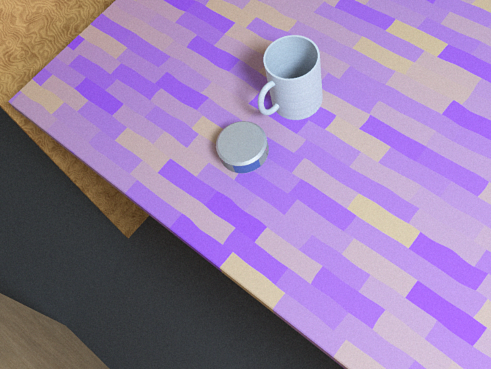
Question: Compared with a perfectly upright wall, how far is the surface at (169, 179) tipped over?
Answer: 90 deg.

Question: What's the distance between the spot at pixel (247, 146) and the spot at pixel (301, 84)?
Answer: 131 mm.

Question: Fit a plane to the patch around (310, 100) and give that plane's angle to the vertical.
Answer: 0 deg.

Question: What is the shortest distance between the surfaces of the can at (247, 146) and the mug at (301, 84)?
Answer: 19 mm.

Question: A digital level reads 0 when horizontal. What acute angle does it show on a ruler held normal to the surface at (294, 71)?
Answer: 0 deg.

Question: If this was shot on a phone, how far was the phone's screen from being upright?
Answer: 62 deg.

